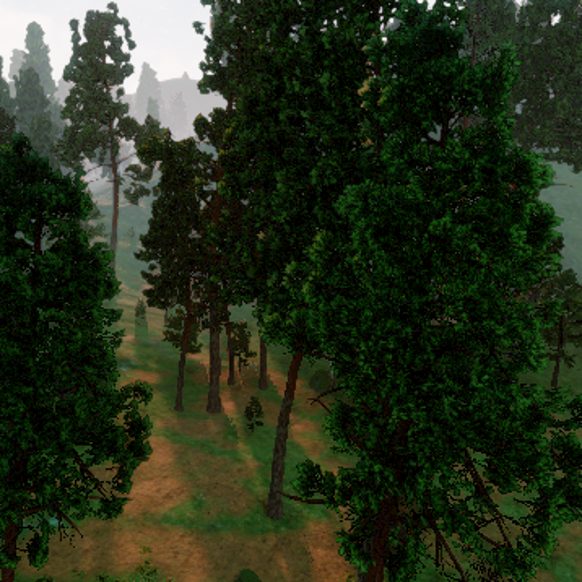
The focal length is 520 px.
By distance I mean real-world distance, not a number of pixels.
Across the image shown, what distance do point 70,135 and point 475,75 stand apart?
65.3 m

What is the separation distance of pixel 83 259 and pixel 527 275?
48.1 ft

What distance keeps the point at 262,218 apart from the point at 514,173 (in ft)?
63.9

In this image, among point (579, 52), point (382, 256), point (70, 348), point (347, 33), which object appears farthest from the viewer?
point (579, 52)

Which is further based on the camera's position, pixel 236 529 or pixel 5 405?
pixel 236 529

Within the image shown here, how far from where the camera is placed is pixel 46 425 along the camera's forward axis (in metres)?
16.5

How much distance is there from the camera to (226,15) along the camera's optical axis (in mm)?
46983

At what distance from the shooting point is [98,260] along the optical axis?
56.7ft

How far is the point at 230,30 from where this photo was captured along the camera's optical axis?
151 ft

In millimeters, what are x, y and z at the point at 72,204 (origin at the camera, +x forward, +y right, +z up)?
(17006, -7478, 3028)

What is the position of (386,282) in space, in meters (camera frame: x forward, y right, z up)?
(16.56, 2.91, 0.40)

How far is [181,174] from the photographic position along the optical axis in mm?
44434

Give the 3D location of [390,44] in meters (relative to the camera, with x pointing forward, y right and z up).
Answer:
(15.37, 3.03, 7.61)

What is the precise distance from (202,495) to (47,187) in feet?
98.4

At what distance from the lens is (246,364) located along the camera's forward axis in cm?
6102

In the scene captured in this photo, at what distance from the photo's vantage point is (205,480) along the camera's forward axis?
4170 cm

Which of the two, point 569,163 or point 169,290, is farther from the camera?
point 569,163

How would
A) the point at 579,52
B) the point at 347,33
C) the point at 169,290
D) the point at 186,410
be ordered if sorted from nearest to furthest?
the point at 347,33, the point at 169,290, the point at 186,410, the point at 579,52

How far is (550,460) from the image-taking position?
16.1 metres

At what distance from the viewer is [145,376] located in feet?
188

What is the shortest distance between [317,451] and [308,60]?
3706 cm

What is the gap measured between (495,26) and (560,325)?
1701 inches

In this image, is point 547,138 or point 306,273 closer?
point 306,273
